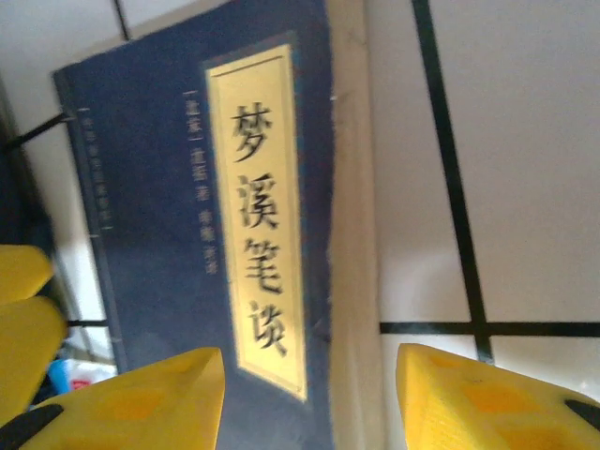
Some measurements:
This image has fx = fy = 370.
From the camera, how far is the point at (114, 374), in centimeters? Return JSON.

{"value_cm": 19.2}

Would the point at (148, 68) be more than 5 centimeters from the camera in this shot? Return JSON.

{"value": true}

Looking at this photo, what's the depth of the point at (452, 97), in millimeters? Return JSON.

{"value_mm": 87}

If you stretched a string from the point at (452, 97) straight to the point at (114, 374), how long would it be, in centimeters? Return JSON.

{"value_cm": 20.1}

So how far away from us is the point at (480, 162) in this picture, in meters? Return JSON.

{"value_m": 0.088}

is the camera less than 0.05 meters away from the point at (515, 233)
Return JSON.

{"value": false}

